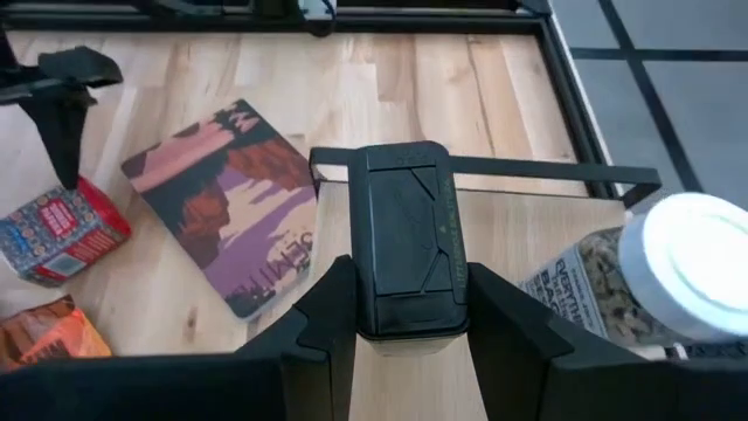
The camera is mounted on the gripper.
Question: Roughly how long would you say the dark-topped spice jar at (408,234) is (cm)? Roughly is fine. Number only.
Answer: 6

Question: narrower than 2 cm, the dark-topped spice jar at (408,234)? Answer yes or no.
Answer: no

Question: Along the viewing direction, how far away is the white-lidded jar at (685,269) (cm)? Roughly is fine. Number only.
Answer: 11

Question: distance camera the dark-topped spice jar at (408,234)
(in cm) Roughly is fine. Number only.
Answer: 10

